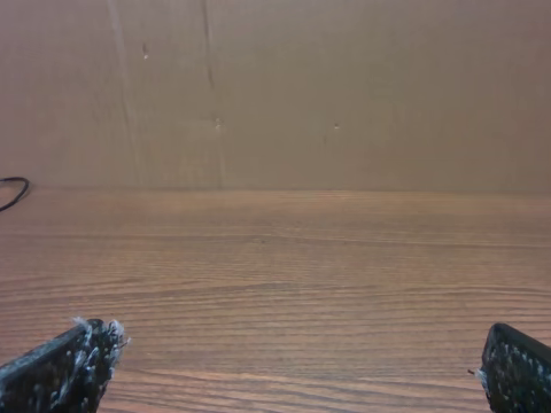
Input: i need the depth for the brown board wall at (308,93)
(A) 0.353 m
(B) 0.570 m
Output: B
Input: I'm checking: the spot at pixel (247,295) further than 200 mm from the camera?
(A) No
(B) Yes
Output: B
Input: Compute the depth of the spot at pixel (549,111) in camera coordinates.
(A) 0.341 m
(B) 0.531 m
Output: B
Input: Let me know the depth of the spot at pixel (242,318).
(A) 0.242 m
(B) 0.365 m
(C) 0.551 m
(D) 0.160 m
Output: B
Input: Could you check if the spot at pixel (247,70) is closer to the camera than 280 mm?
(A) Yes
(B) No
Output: B
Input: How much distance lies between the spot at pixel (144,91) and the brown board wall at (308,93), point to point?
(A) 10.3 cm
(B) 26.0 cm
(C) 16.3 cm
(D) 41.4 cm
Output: B
